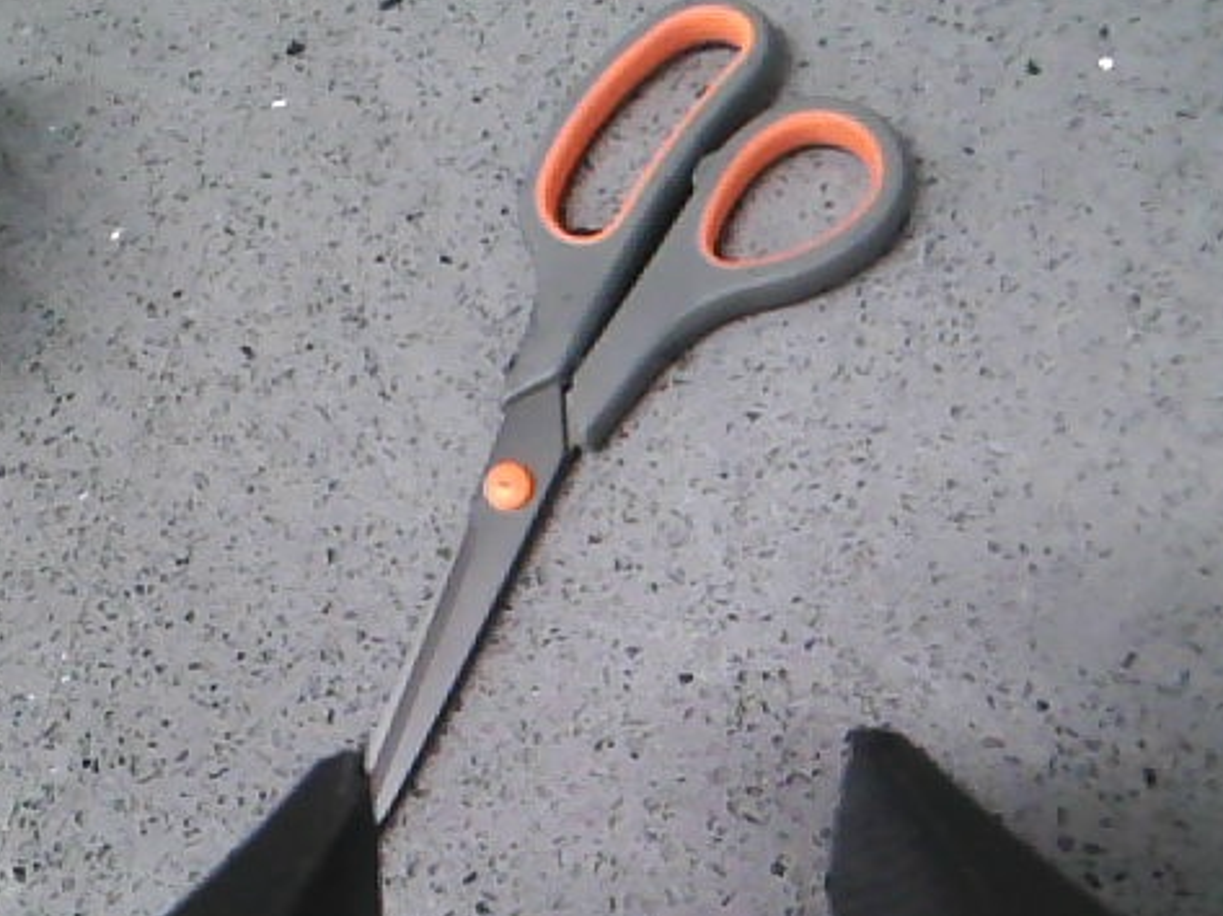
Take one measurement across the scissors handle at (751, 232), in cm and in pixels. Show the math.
Actual size ≈ 7.5 cm
Edges: (600, 333), (897, 135)
Size in the image = √((897 − 600)² + (333 − 135)²) = 357 px
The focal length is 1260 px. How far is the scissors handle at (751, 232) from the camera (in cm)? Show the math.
Distance = focal length × actual size / size in the image = 1260 × 7.5 / 357 = 26.5 cm
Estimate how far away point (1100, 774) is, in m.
0.229
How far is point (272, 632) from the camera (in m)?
0.266
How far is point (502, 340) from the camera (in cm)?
28.1
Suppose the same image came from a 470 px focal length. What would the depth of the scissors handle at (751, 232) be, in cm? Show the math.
Distance = focal length × actual size / size in the image = 470 × 7.5 / 357 = 9.9 cm
